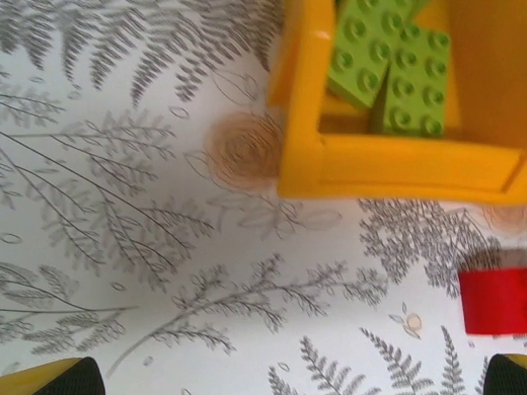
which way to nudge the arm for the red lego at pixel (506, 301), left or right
Right, no doubt.

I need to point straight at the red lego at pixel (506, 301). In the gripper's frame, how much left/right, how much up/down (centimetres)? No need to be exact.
Shift 10cm right and 4cm down.

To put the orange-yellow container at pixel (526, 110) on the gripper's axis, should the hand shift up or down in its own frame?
Move up.

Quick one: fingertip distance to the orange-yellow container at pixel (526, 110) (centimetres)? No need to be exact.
That's about 16cm.

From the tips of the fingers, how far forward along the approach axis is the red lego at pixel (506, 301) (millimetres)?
I'd say 84mm.

